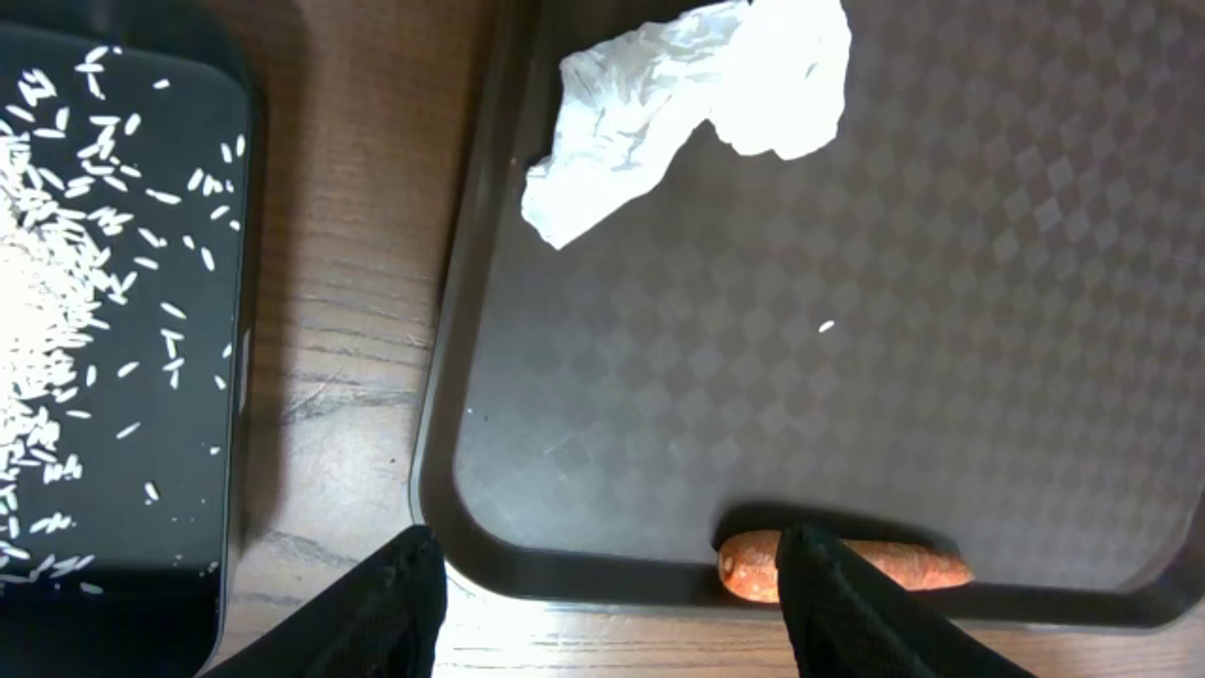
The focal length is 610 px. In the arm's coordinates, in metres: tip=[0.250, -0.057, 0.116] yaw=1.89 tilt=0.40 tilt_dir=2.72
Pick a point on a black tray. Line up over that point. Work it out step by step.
Black tray: pixel (654, 420)
Spot straight below the gripper: (506, 378)
Offset right in the image ≈ 0.055 m
Offset up in the image ≈ -0.019 m
Image right, in the arm's axes = (cos(yaw), sin(yaw)) = (cos(1.89), sin(1.89)) = (-0.314, 0.949)
Image up, in the arm's axes = (-sin(yaw), cos(yaw)) = (-0.949, -0.314)
Move = offset right × image right + offset up × image up = 0.055 × (-0.314, 0.949) + (-0.019) × (-0.949, -0.314) = (0.001, 0.058) m
Target = tip + move = (0.250, -0.057) + (0.001, 0.058) = (0.251, 0.001) m
Length of the move = √(0.001² + 0.058²) = 0.058 m
Lined up to begin with (within 0.02 m)? 0.058 ≥ 0.02, so no
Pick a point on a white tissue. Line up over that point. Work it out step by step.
White tissue: pixel (739, 66)
Spot straight below the gripper: (506, 378)
Offset right in the image ≈ 0.063 m
Offset up in the image ≈ 0.099 m
Image right, in the arm's axes = (cos(yaw), sin(yaw)) = (cos(1.89), sin(1.89)) = (-0.314, 0.949)
Image up, in the arm's axes = (-sin(yaw), cos(yaw)) = (-0.949, -0.314)
Move = offset right × image right + offset up × image up = 0.063 × (-0.314, 0.949) + 0.099 × (-0.949, -0.314) = (-0.114, 0.029) m
Target = tip + move = (0.250, -0.057) + (-0.114, 0.029) = (0.136, -0.028) m
Length of the move = √((-0.114)² + 0.029²) = 0.118 m
Lined up to begin with (within 0.02 m)? 0.118 ≥ 0.02, so no
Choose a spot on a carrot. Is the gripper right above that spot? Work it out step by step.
Carrot: pixel (917, 567)
Spot straight below the gripper: (506, 378)
Offset right in the image ≈ 0.169 m
Offset up in the image ≈ -0.087 m
Image right, in the arm's axes = (cos(yaw), sin(yaw)) = (cos(1.89), sin(1.89)) = (-0.314, 0.949)
Image up, in the arm's axes = (-sin(yaw), cos(yaw)) = (-0.949, -0.314)
Move = offset right × image right + offset up × image up = 0.169 × (-0.314, 0.949) + (-0.087) × (-0.949, -0.314) = (0.029, 0.188) m
Target = tip + move = (0.250, -0.057) + (0.029, 0.188) = (0.279, 0.131) m
Length of the move = √(0.029² + 0.188²) = 0.190 m
Lined up (within 0.02 m)? 0.190 ≥ 0.02, so no
